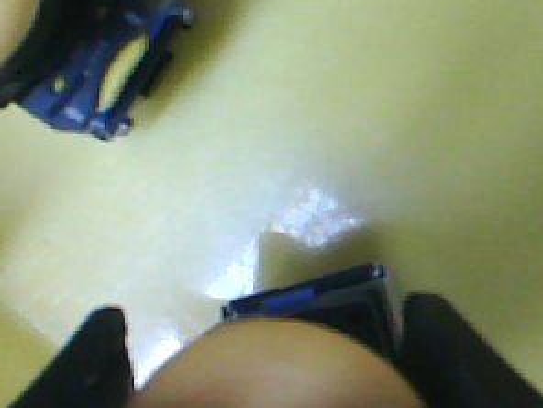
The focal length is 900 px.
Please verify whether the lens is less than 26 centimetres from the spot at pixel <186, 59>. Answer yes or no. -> Yes
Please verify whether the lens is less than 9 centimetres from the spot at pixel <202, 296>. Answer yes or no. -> No
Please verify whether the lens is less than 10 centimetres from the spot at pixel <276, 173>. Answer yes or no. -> No
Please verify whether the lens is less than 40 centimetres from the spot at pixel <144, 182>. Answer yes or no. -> Yes
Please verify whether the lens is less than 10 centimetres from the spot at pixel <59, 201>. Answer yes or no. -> No
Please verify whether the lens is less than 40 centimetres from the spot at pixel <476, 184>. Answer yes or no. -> Yes
